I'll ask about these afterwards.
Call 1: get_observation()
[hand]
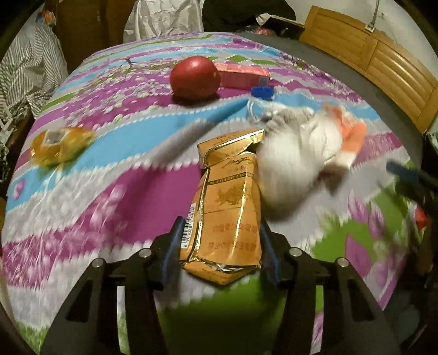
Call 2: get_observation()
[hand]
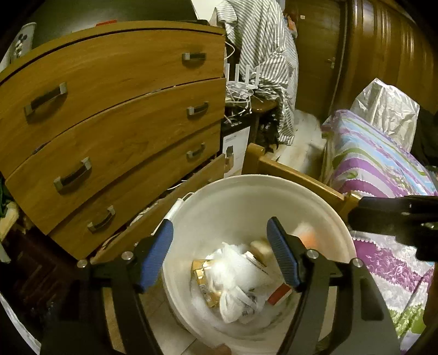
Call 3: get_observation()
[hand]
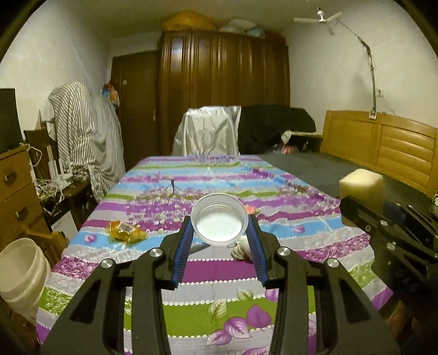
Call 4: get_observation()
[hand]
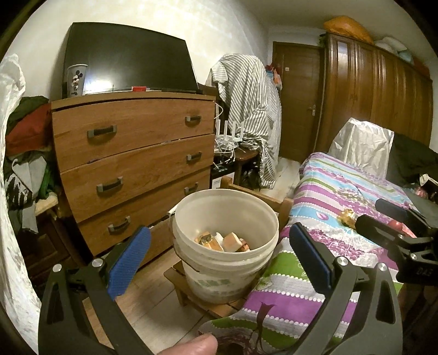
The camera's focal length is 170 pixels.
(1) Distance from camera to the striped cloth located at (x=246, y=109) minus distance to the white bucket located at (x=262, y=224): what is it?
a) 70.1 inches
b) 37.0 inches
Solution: b) 37.0 inches
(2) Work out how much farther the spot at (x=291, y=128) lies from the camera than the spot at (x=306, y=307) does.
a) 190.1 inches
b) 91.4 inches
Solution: b) 91.4 inches
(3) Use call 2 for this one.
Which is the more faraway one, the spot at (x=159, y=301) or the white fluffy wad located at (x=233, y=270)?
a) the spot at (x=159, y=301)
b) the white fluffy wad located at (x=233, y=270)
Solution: a) the spot at (x=159, y=301)
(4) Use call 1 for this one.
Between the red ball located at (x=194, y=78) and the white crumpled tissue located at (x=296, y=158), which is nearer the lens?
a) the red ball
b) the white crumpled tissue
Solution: b) the white crumpled tissue
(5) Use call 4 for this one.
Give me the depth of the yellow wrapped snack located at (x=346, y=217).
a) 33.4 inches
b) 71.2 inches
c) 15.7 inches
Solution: c) 15.7 inches
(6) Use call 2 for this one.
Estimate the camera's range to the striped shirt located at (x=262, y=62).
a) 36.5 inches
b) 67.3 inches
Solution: a) 36.5 inches
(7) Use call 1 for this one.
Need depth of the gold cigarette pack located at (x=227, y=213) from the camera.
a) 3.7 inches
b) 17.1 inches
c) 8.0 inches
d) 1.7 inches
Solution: a) 3.7 inches
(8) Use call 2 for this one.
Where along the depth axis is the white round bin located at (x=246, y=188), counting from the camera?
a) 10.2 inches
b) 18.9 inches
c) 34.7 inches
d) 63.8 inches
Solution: a) 10.2 inches
